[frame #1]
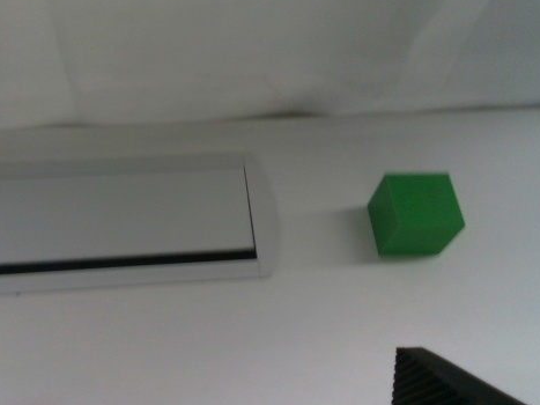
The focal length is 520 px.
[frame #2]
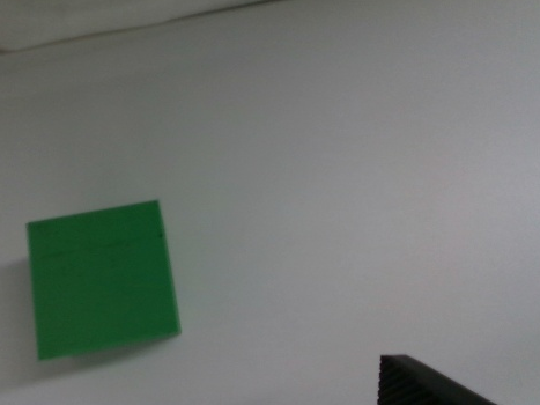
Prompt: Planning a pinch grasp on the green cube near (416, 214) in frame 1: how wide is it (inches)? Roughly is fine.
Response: roughly 3 inches

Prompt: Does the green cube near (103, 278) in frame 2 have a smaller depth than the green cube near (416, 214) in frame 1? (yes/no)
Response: yes

